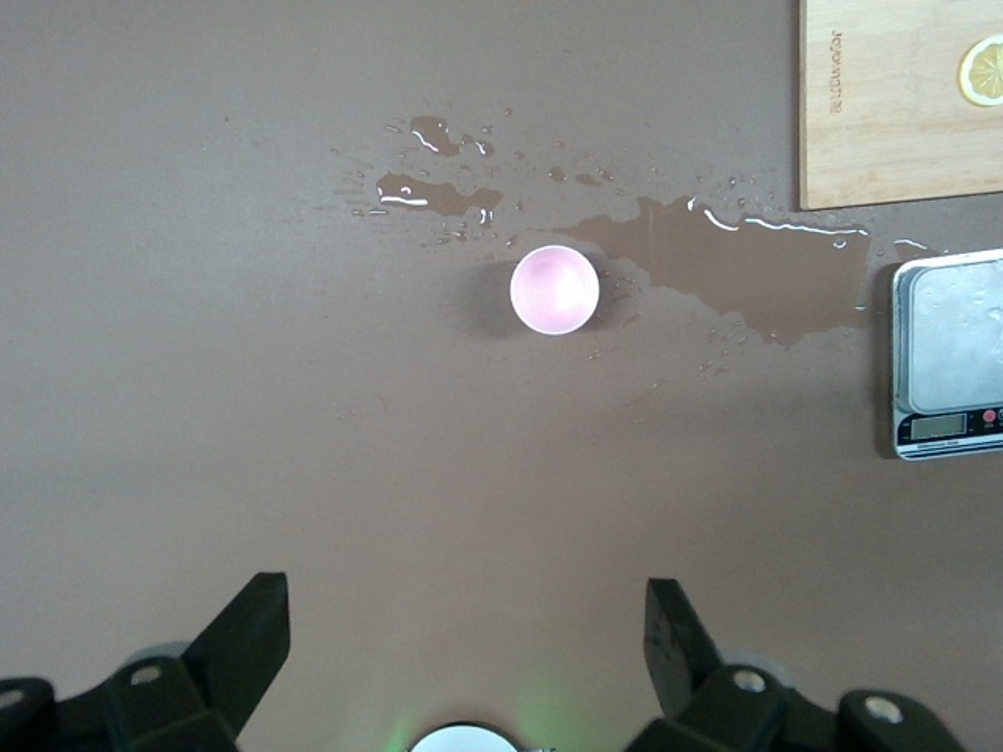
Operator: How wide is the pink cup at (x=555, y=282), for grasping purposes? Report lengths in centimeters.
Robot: 7.8 cm
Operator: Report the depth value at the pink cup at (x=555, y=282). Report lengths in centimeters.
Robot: 55.6 cm
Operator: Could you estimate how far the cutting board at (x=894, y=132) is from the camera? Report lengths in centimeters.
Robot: 56.5 cm
